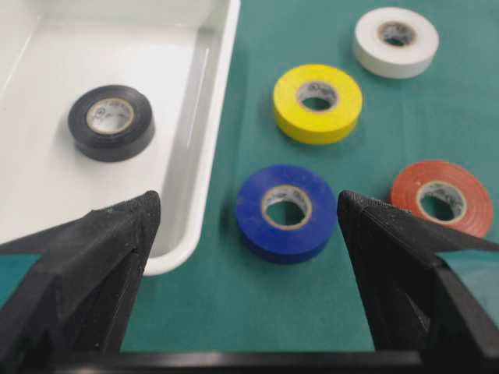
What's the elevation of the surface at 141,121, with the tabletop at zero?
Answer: 2.3 cm
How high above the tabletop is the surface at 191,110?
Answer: 0.0 cm
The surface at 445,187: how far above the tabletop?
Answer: 1.6 cm
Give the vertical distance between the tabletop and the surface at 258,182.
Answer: 1.8 cm
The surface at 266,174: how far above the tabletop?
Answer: 1.8 cm
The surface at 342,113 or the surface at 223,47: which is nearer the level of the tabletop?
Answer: The surface at 342,113
